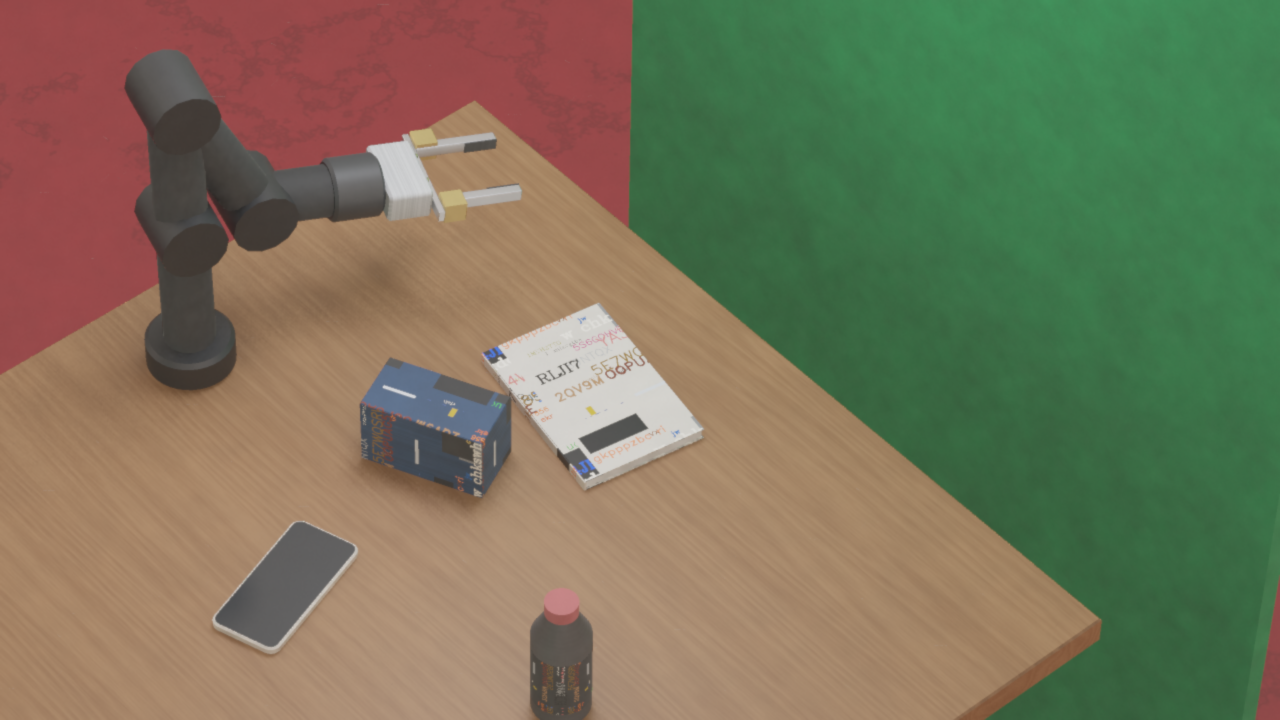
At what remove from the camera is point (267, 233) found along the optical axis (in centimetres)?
441.3

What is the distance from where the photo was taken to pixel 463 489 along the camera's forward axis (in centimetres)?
438.6

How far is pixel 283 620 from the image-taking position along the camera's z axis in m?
4.27

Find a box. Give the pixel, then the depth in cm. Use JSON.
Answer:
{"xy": [435, 427], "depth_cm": 434.4}

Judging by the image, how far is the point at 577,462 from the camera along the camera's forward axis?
14.436ft

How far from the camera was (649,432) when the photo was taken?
4426 mm

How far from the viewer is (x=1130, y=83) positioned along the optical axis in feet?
13.94

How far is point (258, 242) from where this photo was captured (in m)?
4.42

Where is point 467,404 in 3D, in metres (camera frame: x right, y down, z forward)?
(-0.154, 0.040, 4.363)

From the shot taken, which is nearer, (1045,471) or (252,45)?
(1045,471)

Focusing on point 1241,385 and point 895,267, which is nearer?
point 1241,385

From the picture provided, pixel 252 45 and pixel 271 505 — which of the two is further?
pixel 252 45

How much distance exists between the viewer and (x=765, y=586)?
4.32 m

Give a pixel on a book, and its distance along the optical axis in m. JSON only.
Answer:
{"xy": [592, 396], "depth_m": 4.456}

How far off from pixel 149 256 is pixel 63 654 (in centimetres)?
139.0

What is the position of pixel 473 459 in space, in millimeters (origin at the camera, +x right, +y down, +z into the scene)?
(-148, 89, 4351)

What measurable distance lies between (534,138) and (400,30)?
24.5 cm

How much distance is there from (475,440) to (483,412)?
0.113 feet

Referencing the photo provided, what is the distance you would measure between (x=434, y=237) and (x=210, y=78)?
1245mm
